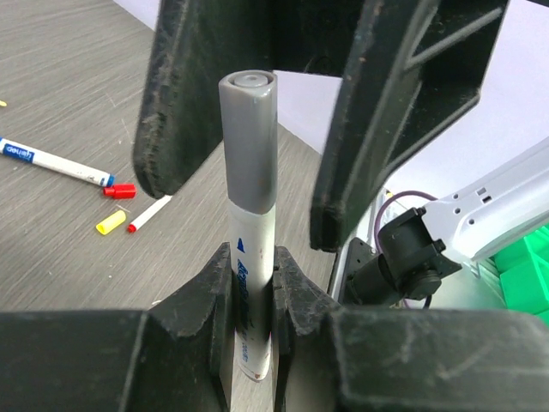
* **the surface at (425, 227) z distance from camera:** 423 mm
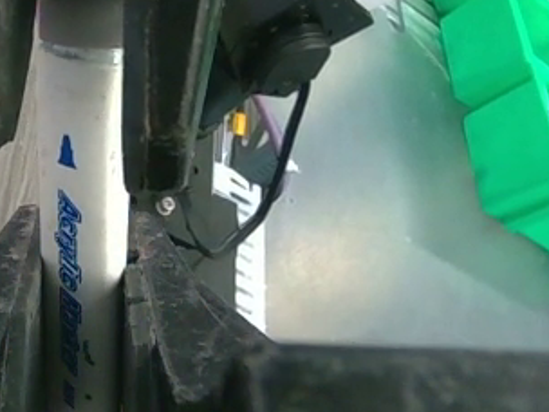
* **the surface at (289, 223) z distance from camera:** 517 mm
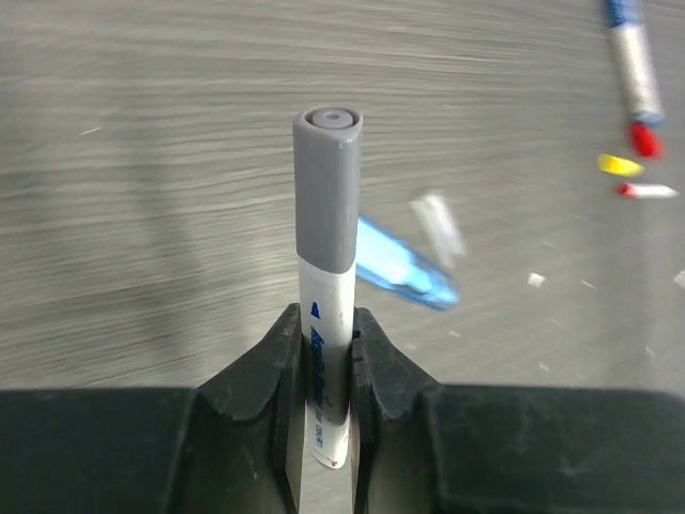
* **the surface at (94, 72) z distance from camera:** 165 mm
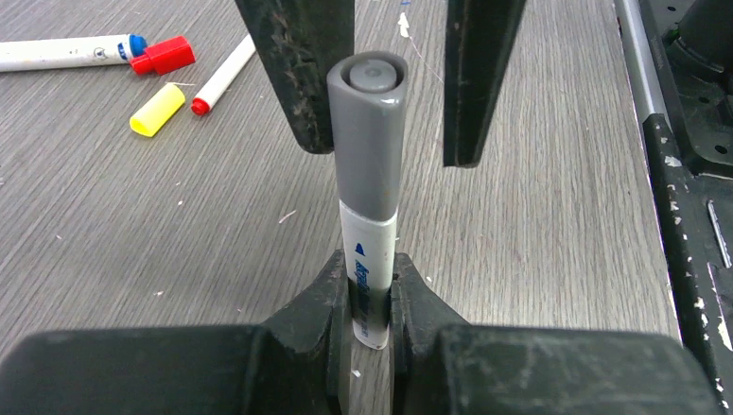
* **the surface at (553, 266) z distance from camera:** 179 mm
